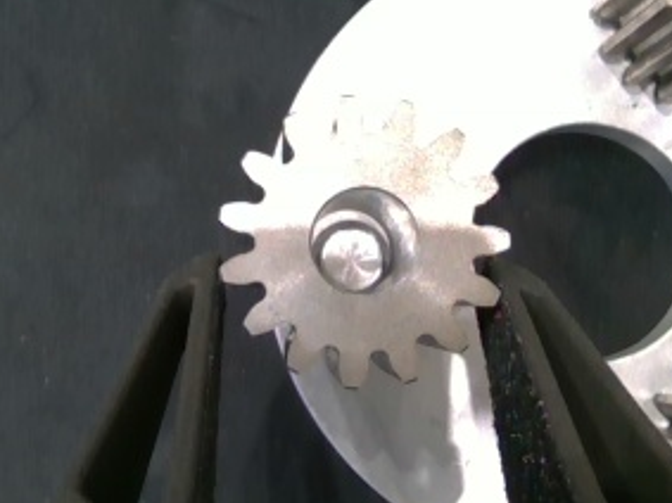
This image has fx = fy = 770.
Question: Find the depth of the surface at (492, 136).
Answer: About 6.5 in

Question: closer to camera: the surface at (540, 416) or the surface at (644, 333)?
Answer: The surface at (540, 416)

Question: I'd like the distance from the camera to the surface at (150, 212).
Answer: About 6.6 in

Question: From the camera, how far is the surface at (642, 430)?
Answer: About 3.5 in

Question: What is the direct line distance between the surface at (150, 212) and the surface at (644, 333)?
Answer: About 4.4 in

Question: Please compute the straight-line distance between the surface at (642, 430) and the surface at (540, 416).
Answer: About 0.4 in

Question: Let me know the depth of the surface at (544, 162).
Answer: About 6.9 in

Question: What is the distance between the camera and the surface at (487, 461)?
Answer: About 6.4 in

